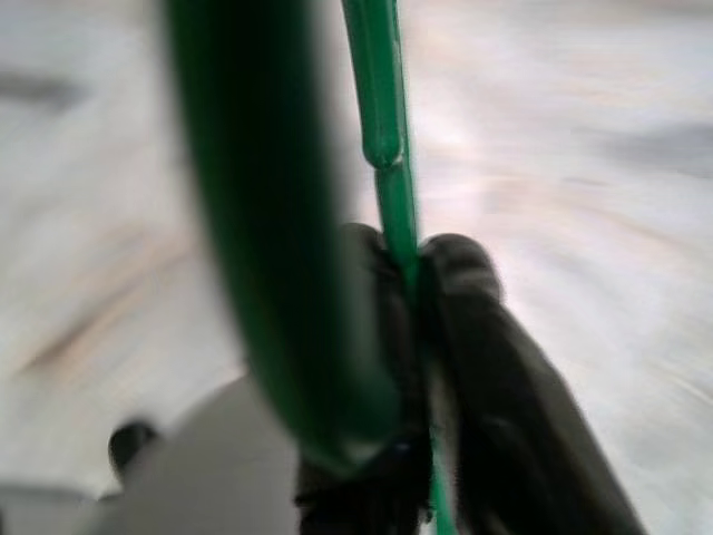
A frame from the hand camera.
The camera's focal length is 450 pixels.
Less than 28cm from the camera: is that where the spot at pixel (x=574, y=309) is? No
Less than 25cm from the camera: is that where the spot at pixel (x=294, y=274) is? Yes
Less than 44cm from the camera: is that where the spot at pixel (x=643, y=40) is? No
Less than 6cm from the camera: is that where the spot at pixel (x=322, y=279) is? No
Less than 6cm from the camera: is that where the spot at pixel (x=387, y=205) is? No
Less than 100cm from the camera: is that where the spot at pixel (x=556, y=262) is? Yes
